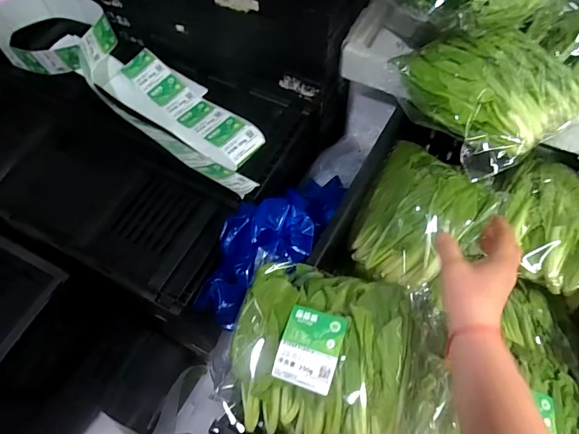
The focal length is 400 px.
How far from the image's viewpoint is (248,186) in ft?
1.93

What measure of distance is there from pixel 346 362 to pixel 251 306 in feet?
0.39

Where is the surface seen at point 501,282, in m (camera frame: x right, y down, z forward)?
(0.201, 0.063, 0.385)

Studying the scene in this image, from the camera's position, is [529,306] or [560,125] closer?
[560,125]

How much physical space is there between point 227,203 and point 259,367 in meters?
0.26

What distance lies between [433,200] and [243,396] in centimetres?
35.4

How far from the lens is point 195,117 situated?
67.1 cm

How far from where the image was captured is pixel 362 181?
59.8 cm

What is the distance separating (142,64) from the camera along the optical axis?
27.81 inches

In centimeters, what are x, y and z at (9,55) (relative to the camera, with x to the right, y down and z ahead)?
(-50.1, -28.9, 71.3)

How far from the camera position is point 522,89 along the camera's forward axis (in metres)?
0.49

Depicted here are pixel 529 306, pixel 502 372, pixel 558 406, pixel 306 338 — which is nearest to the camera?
pixel 502 372

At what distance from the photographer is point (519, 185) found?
23.30 inches

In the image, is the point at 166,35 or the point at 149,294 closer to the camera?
the point at 149,294

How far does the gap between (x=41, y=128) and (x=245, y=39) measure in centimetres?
36.9

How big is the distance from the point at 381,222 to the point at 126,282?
372 millimetres

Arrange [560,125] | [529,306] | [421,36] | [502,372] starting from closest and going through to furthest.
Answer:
[502,372] < [560,125] < [529,306] < [421,36]

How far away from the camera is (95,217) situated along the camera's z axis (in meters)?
0.59

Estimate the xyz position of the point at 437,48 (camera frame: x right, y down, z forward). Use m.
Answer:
(0.181, -0.206, 0.507)

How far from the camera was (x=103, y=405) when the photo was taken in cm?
76.7

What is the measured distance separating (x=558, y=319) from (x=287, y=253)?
1.266ft

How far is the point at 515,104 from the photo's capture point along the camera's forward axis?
48.9cm

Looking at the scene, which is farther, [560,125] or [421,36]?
[421,36]
